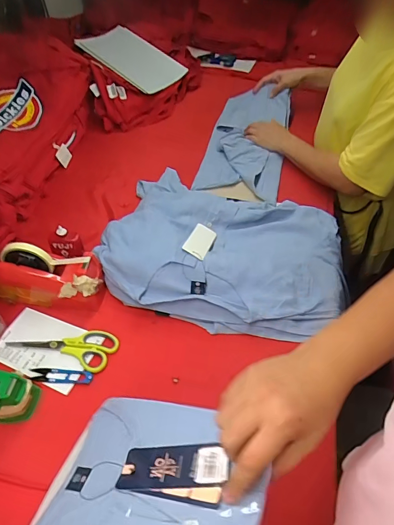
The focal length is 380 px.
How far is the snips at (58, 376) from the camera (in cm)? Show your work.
Edge pixels: (31, 371), (93, 376)
Real span ≈ 10.2 cm
Span in the image = sqrt((93 - 31)^2 + (376 - 371)^2) = 62 px
Depth = focal length * real span / span in the image = 380 * 10.2 / 62 = 62.5 cm
